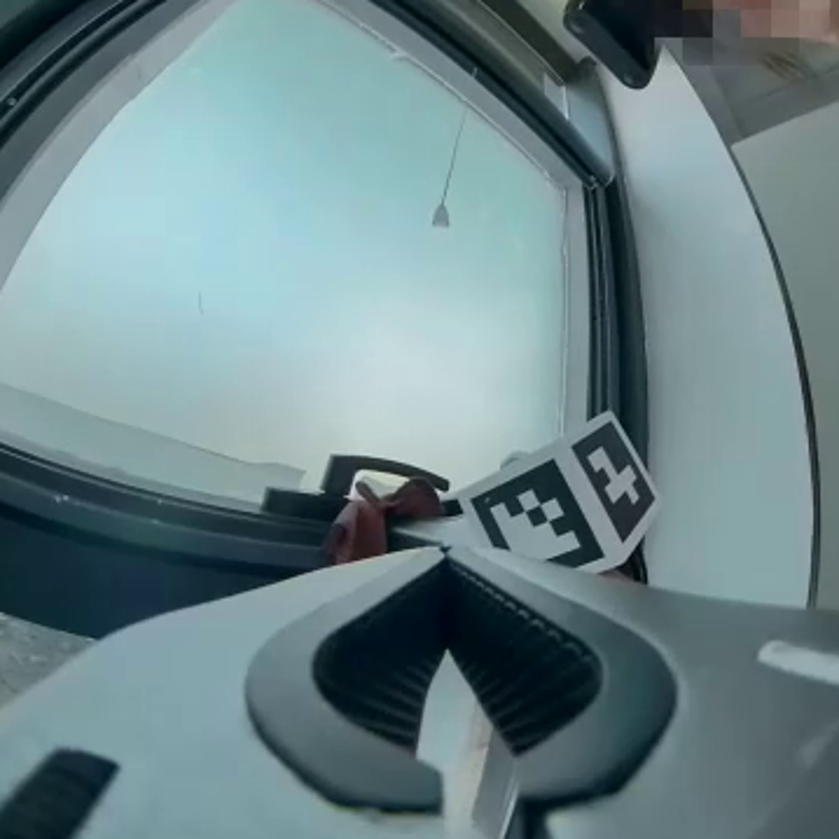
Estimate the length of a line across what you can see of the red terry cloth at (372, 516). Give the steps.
Actual size ≈ 8.9 cm
Edge pixels: (324, 547), (426, 482)
Size in pixels = √((426 − 324)² + (547 − 482)²) = 121 px
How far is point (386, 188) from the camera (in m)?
0.432
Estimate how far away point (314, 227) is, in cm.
36.3
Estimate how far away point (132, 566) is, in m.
0.170
